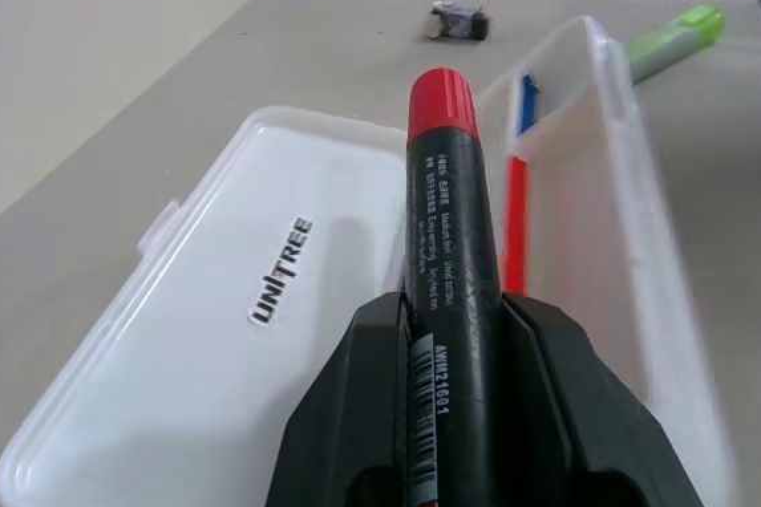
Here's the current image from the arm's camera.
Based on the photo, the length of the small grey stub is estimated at 0.041 m.
